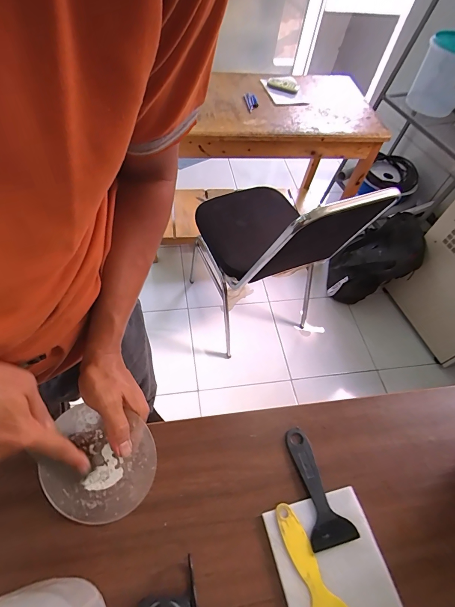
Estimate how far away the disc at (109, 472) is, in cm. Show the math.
Edge pixels: (32, 456), (157, 456)
True size ≈ 14.6 cm
Apparent size = 157 − 32 = 125 px
Focal length ≈ 320 px
Distance from the camera = focal length × true size / apparent size = 320 × 14.6 / 125 = 37.4 cm
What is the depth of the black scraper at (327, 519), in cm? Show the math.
Edge pixels: (295, 428), (337, 546)
True size ≈ 15.9 cm
Apparent size = √((337 − 295)² + (546 − 428)²) = 125 px
Distance from the camera = focal length × true size / apparent size = 320 × 15.9 / 125 = 40.7 cm
